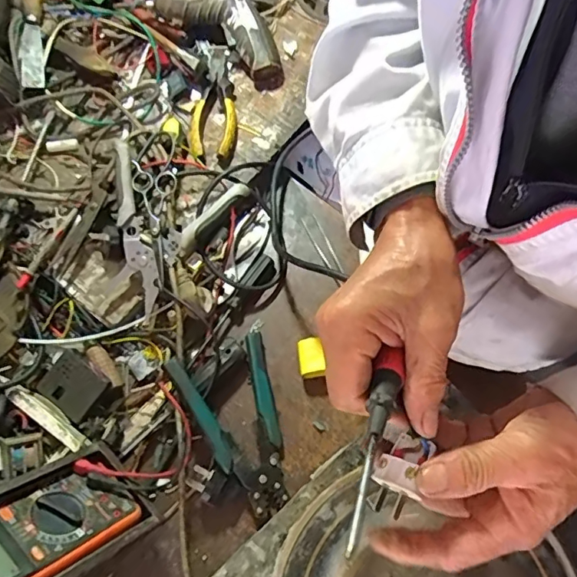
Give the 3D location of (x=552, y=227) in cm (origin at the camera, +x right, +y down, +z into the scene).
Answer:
(12.2, -2.8, 23.6)

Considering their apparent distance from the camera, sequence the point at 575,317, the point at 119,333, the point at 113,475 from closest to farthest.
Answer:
the point at 575,317 < the point at 113,475 < the point at 119,333

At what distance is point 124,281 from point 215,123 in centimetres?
23.1

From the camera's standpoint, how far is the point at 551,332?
0.381m

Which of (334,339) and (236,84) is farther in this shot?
(236,84)

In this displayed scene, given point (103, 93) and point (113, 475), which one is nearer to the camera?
point (113, 475)

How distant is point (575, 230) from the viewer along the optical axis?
231mm

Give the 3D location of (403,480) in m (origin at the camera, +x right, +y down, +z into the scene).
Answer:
(0.064, 0.107, 0.283)

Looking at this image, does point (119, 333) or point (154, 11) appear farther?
point (154, 11)

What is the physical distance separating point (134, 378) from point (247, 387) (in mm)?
124

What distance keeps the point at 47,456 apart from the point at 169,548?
0.492 feet

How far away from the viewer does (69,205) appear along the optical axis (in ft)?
1.974

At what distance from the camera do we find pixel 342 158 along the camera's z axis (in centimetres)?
35.5

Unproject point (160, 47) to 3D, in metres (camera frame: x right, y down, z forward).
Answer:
(-0.165, -0.313, 0.686)

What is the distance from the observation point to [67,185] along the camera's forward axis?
628 mm

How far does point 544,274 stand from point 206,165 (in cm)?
45.1

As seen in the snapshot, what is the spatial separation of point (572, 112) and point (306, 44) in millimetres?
538

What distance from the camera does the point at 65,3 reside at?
697 millimetres

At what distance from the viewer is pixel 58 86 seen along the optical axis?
670 millimetres

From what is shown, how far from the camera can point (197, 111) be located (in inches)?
25.37

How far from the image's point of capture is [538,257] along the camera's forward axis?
0.264 m

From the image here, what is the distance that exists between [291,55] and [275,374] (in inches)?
16.53

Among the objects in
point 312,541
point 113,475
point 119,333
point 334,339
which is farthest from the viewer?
point 119,333
